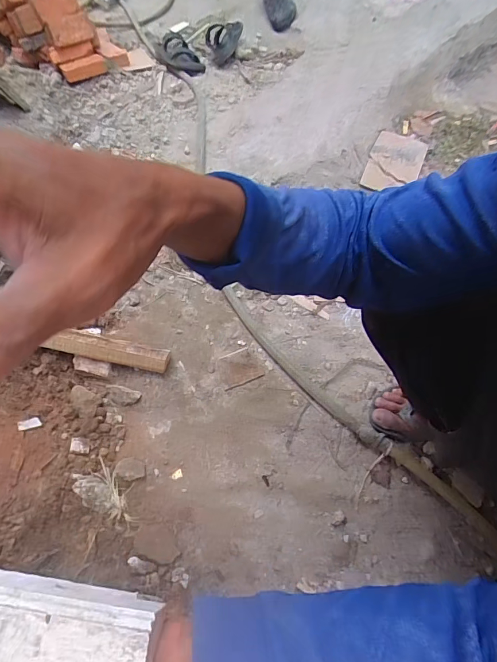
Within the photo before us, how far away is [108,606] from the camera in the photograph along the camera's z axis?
29.1 centimetres

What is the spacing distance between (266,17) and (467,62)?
761 millimetres

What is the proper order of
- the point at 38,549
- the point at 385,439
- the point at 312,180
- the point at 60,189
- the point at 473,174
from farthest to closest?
the point at 312,180, the point at 385,439, the point at 38,549, the point at 473,174, the point at 60,189

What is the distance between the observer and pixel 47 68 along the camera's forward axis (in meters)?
1.410

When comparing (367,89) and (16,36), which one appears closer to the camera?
(367,89)

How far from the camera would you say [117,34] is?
155.2cm

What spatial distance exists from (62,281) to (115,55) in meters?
1.661

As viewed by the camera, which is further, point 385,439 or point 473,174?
point 385,439

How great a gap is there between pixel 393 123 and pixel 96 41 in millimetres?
1065

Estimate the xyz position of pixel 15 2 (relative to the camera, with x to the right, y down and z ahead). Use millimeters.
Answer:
(-818, -1155, 1356)

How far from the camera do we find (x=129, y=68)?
1.405 metres

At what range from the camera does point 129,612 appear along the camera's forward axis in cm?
28.6

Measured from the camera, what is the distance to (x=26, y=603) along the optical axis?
0.294m

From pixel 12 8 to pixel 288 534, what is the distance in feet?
6.210

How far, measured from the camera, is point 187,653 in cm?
27.4

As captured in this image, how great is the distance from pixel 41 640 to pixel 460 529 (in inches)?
24.10

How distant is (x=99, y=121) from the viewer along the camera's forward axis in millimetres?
1220

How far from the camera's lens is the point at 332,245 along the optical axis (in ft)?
1.066

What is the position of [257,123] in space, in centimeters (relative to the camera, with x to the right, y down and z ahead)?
(2.7, -60.2, 111.7)

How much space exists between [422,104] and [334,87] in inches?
10.59

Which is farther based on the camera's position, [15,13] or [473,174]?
[15,13]

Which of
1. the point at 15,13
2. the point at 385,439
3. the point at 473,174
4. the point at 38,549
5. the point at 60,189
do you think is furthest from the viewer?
the point at 15,13

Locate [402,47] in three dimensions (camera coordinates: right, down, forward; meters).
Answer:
(0.467, -0.864, 1.174)
